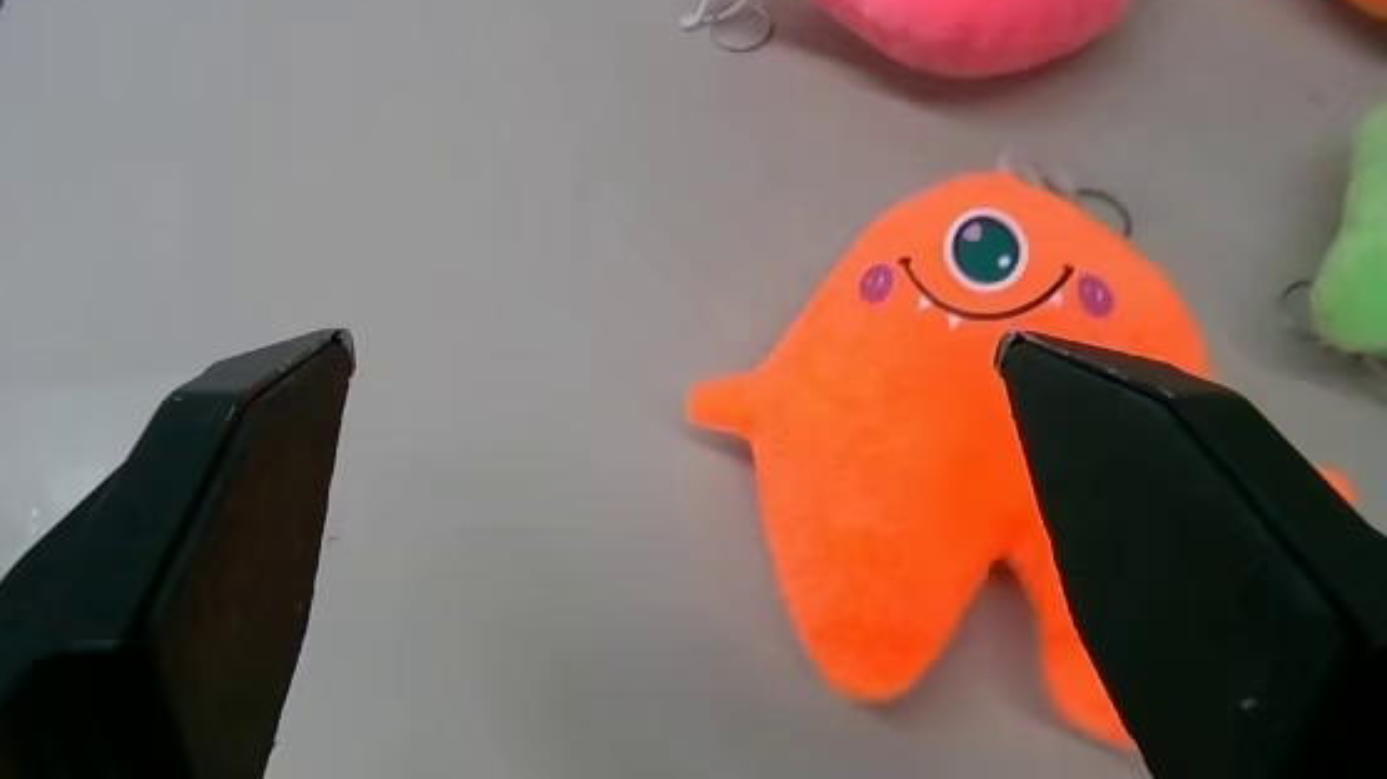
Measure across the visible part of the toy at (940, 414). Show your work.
True size ≈ 10.9 cm
Endpoints: (883, 701), (990, 172)
Size in the image = √((990 - 883)² + (701 - 172)²) = 540 px
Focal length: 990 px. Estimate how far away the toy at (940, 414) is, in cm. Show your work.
Depth = focal length × true size / size in the image = 990 × 10.9 / 540 = 20.0 cm
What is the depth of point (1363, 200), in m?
0.197
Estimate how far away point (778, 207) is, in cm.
25.7
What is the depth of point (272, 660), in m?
0.078
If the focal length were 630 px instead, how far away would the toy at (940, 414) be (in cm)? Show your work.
Depth = focal length × true size / size in the image = 630 × 10.9 / 540 = 12.7 cm
